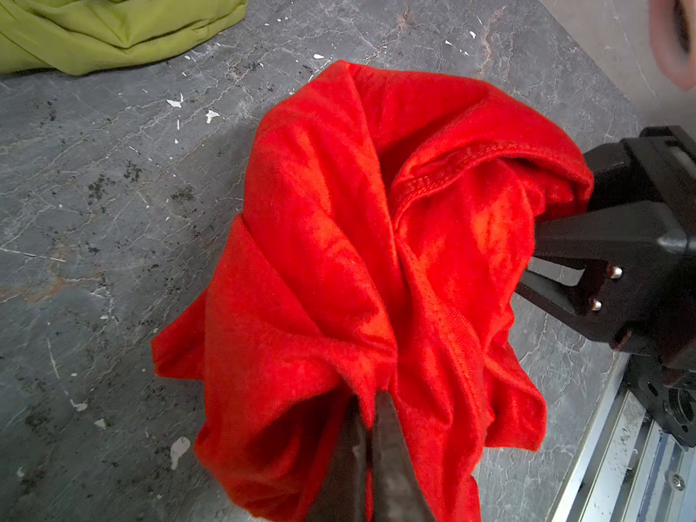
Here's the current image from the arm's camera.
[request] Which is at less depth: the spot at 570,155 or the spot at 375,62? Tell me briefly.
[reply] Looks like the spot at 570,155.
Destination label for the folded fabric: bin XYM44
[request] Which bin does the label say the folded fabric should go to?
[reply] Bin XYM44
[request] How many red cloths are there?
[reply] One
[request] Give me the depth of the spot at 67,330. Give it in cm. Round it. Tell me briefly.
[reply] About 17 cm.
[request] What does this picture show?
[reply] Black robot grippers are holding a crumpled red cloth over a grey, marble-patterned surface, with a yellow-green cloth in the corner.
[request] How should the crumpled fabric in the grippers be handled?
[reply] Grip it firmly and avoid pulling too hard.
